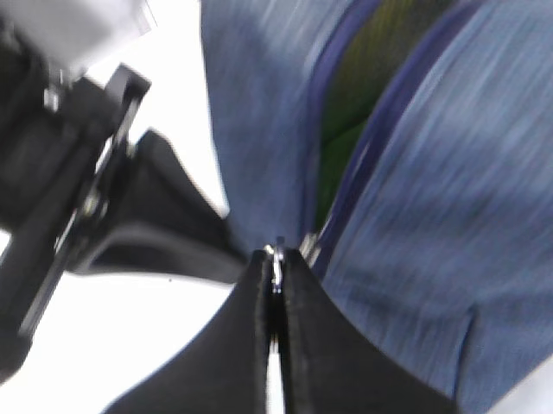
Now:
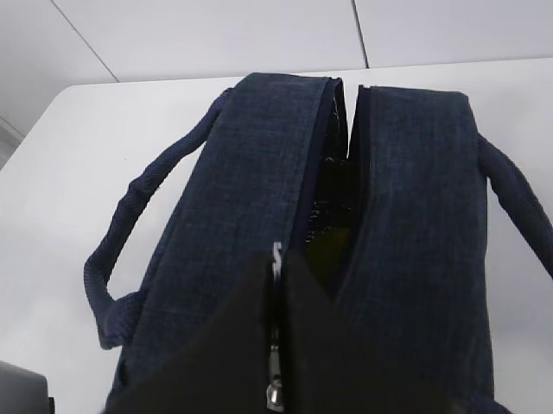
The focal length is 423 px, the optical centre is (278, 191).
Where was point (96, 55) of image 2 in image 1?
out of view
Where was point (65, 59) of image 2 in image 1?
out of view
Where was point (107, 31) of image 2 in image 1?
out of view
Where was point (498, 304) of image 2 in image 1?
out of view
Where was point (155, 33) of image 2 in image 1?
out of view
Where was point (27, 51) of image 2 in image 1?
out of view
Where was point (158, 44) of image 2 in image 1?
out of view
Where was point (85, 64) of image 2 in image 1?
out of view
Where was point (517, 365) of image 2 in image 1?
out of view
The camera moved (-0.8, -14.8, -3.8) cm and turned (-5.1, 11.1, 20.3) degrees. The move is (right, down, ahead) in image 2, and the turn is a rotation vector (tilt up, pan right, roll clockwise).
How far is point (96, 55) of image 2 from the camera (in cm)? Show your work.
Same point in image 1: out of view, so can't triangulate
Depth ≈ 62.2 cm
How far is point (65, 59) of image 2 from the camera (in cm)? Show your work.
Same point in image 1: out of view, so can't triangulate
Depth ≈ 65.2 cm
